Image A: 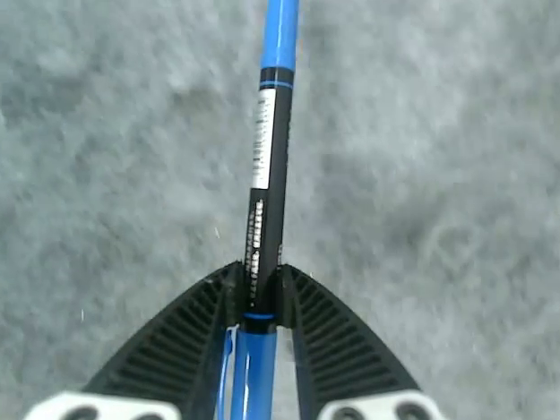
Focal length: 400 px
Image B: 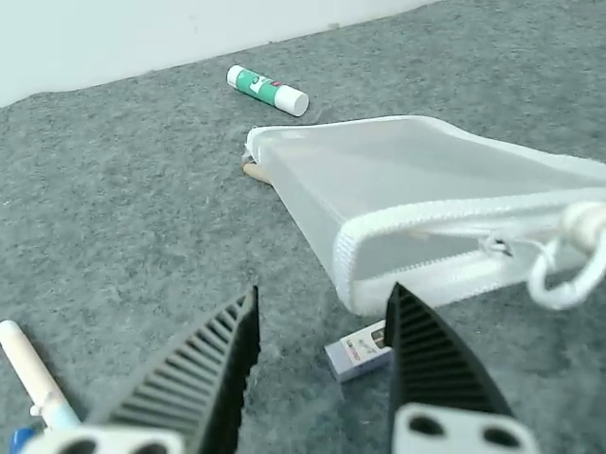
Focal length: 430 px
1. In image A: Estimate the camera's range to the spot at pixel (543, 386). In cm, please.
18.8
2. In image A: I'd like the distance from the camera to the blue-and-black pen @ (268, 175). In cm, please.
12.5
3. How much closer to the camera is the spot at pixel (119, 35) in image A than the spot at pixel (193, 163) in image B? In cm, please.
17.4
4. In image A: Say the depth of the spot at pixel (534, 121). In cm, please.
14.9
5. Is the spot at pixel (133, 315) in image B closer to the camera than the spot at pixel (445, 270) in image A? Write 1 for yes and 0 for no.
0
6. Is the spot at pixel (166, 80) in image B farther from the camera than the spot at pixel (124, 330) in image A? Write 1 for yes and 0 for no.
1
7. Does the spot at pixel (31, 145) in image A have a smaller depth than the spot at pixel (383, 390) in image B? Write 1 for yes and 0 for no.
1
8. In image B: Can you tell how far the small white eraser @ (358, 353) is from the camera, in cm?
20.5
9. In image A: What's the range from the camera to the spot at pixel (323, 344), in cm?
9.7
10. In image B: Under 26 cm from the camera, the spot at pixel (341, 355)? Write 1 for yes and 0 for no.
1
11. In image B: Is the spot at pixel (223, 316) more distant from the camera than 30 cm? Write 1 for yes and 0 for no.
0
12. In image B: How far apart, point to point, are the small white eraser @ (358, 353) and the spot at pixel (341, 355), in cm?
0.8
